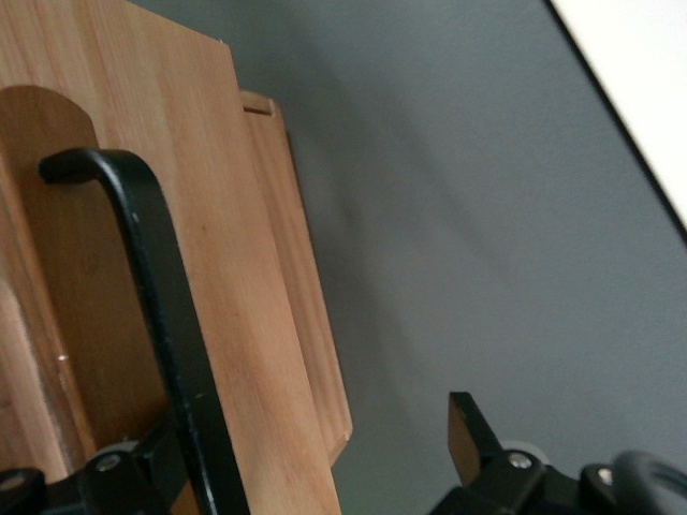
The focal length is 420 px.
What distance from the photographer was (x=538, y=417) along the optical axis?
1.137ft

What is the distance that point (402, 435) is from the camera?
1.316ft

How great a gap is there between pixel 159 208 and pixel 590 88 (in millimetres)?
302

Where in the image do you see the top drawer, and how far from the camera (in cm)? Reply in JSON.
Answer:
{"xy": [215, 279], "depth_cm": 18.4}

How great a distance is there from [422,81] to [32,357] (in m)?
0.31

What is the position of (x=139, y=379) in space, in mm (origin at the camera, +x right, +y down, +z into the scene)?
(-70, 40, 136)

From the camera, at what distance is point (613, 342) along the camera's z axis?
313 millimetres

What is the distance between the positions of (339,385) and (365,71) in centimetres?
29.1

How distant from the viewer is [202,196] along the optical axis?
187 millimetres

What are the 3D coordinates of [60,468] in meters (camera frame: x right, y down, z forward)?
(-0.080, 0.058, 0.114)

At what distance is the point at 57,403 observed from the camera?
11.5cm

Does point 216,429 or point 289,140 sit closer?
point 216,429

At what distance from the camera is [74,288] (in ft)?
0.40

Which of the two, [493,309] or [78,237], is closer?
[78,237]

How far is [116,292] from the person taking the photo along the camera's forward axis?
0.442ft

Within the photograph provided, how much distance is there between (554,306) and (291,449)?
0.757 feet

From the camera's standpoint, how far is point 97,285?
0.13 m

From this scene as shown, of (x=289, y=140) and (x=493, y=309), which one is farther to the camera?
(x=289, y=140)
